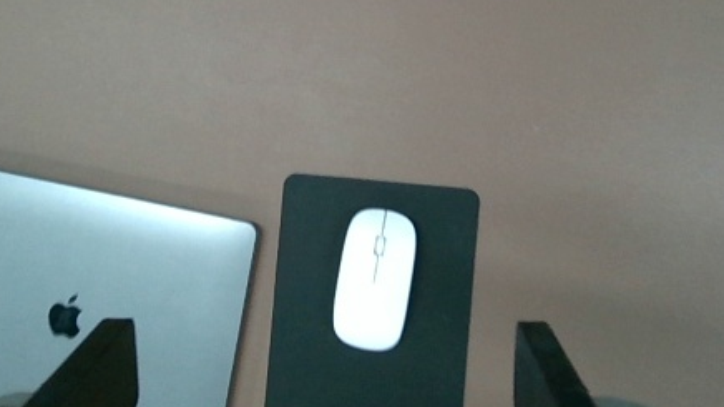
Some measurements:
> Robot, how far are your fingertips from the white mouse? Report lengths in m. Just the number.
0.362
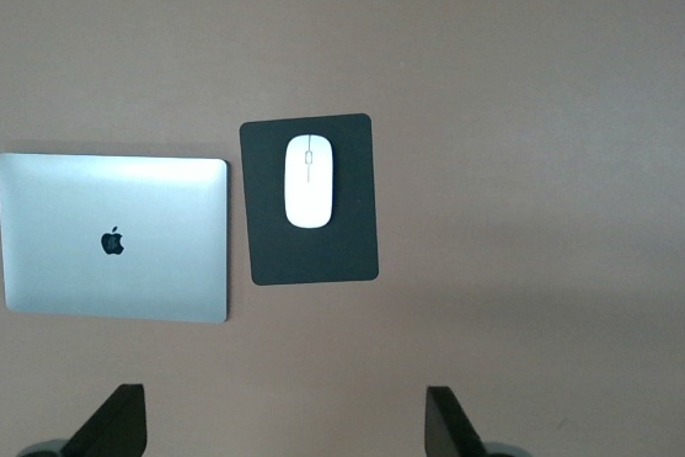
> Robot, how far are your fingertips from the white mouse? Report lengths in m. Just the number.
0.445
